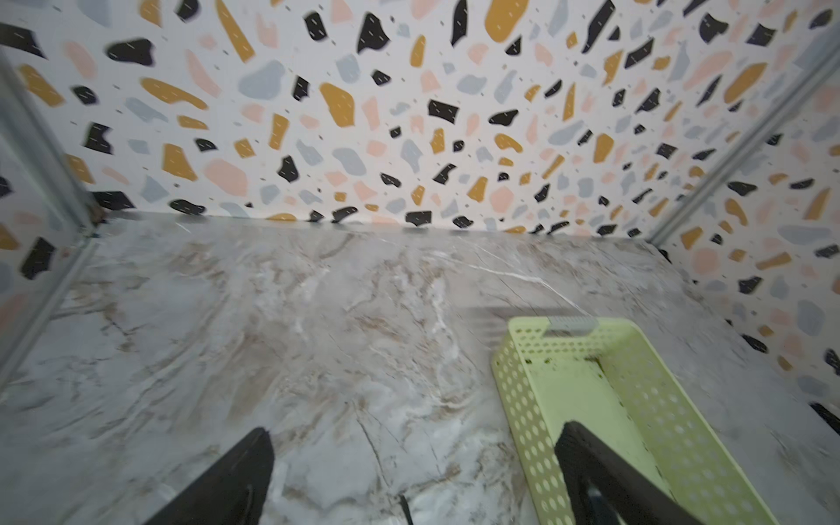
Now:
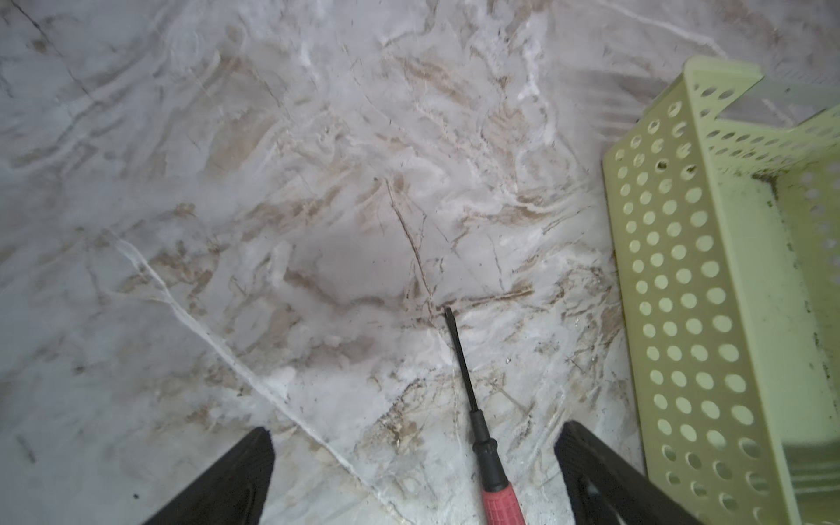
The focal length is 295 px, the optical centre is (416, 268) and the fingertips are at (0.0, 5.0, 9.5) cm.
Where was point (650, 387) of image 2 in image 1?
[545, 516]
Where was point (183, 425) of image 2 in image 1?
out of view
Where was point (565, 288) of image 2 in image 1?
[482, 464]
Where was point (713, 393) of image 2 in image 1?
[566, 508]
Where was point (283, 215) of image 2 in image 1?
[282, 442]
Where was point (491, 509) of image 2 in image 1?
out of view
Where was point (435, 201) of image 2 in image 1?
[387, 411]
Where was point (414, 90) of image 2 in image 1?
[367, 337]
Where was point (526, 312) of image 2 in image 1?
[458, 488]
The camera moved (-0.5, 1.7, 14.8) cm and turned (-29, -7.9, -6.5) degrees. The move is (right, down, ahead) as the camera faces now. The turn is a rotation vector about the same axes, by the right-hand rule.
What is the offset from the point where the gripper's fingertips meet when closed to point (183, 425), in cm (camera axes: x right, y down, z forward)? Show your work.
Match in image 1: out of view, so can't triangulate
Depth by eye: about 17.1 cm
Right of the camera: about -13.5 cm
Down from the camera: about 8.6 cm
Offset = (right, down, depth) - fingertips = (-13.5, 8.6, 17.1) - (0.0, 5.0, 9.5) = (-13.5, 3.6, 7.6) cm
Between the fingers? no
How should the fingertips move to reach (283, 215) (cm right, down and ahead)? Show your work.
Match in image 1: (282, 442)
Lens distortion: small
With the camera's turn undone = (282, 442) rotated by (29, 7.9, 6.5) degrees = (335, 261)
Shift in x = 335 - 283 = 52 px
Pixels from centre = 335 - 416 = -81 px
Depth = (focal length * move right - pixels from centre * move ahead) / shift = (295 * (-0.5) - (-81) * 14.8) / 52 = (-147.5 - (-1198.8)) / 52 = 1051.3 / 52 = 20.2 cm
Right of the camera: about -9.1 cm
Down from the camera: about -3.4 cm
Offset = (right, down, depth) - fingertips = (-9.1, -3.4, 20.2) - (0.0, 5.0, 9.5) = (-9.1, -8.4, 10.7) cm
Between the fingers? no
